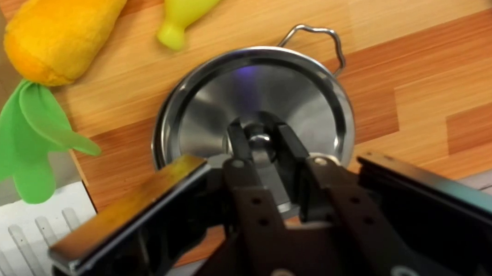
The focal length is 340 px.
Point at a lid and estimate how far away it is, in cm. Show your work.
Pixel: (260, 79)
Edges: (161, 108), (350, 105)
Size in the image = √((350 − 161)² + (108 − 105)²) = 189 px
True size ≈ 9.7 cm
Depth = focal length × true size / size in the image = 340 × 9.7 / 189 = 17.4 cm
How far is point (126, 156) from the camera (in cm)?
21.3
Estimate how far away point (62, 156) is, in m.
0.216
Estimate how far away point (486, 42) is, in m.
0.203
